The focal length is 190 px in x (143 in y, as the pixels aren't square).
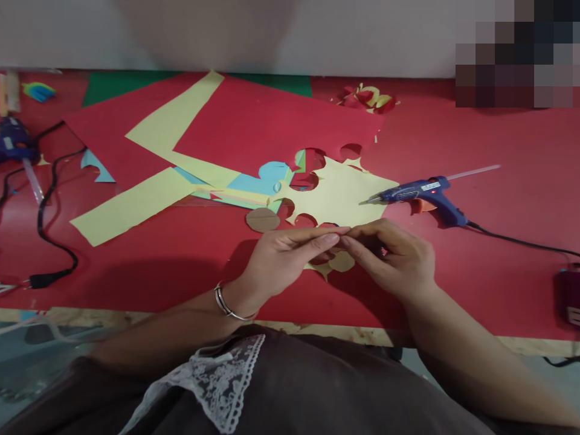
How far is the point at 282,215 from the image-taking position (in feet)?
0.988

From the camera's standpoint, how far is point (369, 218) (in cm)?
30.1

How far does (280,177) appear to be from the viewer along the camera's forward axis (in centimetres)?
30.7

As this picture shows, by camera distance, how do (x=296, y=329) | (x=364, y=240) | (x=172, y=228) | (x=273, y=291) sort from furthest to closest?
1. (x=172, y=228)
2. (x=296, y=329)
3. (x=364, y=240)
4. (x=273, y=291)

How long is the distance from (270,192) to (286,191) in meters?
0.028

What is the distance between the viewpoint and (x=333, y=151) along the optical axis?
1.041 feet

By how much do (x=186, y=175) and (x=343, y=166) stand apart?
256 mm

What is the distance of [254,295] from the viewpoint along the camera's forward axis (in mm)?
196

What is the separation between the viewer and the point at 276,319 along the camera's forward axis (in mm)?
299

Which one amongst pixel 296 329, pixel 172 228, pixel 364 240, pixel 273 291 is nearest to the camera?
pixel 273 291

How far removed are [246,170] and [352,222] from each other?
0.668 ft

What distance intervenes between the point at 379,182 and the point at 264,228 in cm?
21.1

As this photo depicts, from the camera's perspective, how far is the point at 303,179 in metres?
0.308

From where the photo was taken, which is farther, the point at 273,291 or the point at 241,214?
the point at 241,214

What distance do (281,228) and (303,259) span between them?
0.110m

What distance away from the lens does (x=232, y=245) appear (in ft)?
0.957

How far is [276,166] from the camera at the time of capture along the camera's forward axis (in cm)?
30.9

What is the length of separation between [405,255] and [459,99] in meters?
0.424

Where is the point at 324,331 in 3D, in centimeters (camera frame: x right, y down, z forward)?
(4.9, 21.6, 26.8)

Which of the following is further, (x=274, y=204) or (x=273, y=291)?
(x=274, y=204)

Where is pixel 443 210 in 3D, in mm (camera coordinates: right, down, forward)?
(231, -15, 292)

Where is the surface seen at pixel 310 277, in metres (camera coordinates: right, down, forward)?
(0.029, 0.119, 0.281)
